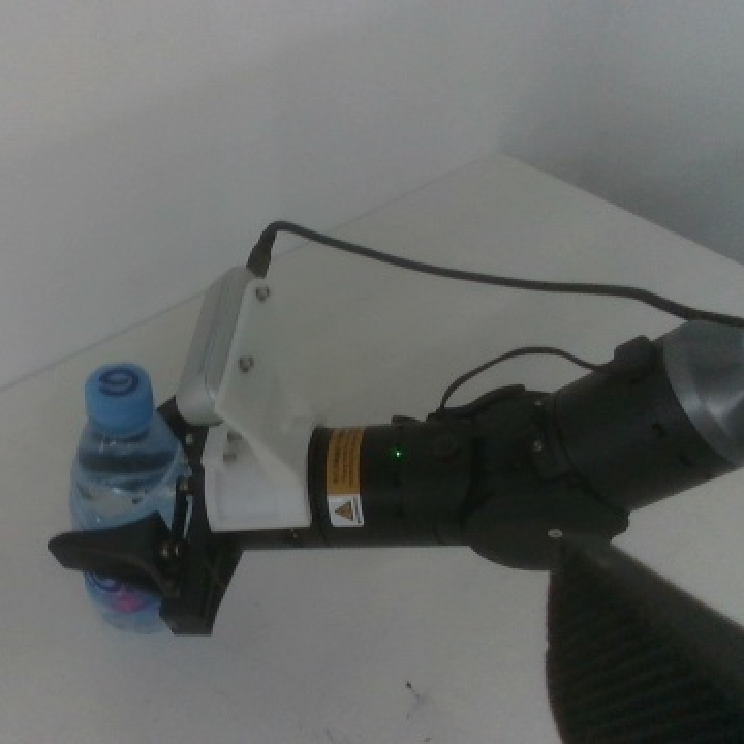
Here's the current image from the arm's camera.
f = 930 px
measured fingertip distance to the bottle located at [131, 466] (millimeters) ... 326
